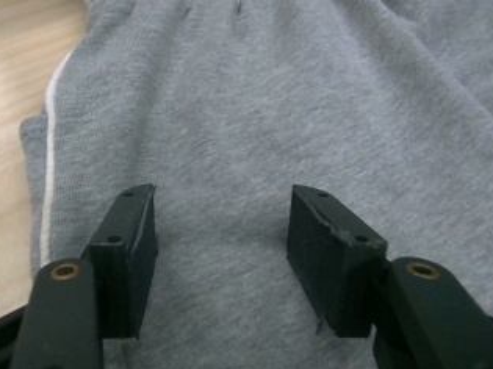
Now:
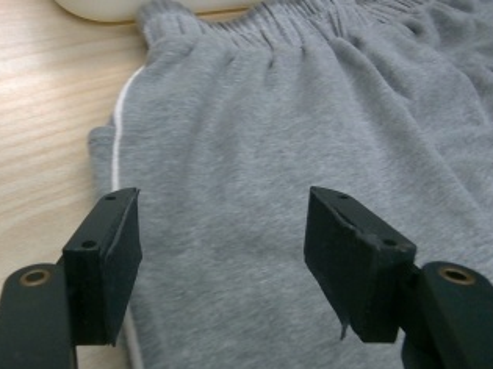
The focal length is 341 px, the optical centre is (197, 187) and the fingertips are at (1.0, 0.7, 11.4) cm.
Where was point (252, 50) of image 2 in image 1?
out of view
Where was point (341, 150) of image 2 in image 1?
[334, 100]
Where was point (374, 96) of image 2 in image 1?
[372, 25]
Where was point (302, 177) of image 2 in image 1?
[286, 141]
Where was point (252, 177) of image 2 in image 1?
[225, 149]
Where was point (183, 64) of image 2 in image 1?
[126, 25]
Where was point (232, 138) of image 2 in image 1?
[196, 104]
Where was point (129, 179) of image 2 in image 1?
[66, 175]
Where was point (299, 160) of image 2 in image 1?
[281, 120]
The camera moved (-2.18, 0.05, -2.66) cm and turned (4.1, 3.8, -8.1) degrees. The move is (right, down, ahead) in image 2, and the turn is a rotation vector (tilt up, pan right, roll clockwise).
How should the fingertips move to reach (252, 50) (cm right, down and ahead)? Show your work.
Match in image 1: out of view, so can't triangulate
Depth ≈ 18.7 cm
Right of the camera = (x − centre x) × depth / focal length = (252 − 197) × 18.7 / 341 = 3.0 cm
Down from the camera = (y − centre y) × depth / focal length = (50 − 187) × 18.7 / 341 = -7.5 cm
From the fingertips = (right, down, depth) − fingertips = (3.0, -7.5, 18.7) − (1.0, 0.7, 11.4) = (2.0, -8.2, 7.3) cm
Between the fingers? no
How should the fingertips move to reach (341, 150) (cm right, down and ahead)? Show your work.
Match in image 1: (334, 100)
Lens distortion: small
Without the rotation = (334, 100) rotated by (-4.1, -3.8, 8.1) degrees = (316, 145)
Shift in x = 316 − 341 = -25 px
Pixels from centre = 316 − 197 = 119 px
Depth = (focal length × move right − pixels from centre × move ahead) / shift = (341 × (-2.18) − 119 × (-2.66)) / (-25) = (-743.38 − (-316.54)) / (-25) = -426.84 / (-25) = 17.1 cm
Right of the camera = (x − centre x) × depth / focal length = (341 − 197) × 17.1 / 341 = 7.2 cm
Down from the camera = (y − centre y) × depth / focal length = (150 − 187) × 17.1 / 341 = -1.9 cm
From the fingertips = (right, down, depth) − fingertips = (7.2, -1.9, 17.1) − (1.0, 0.7, 11.4) = (6.2, -2.6, 5.7) cm
Between the fingers? no
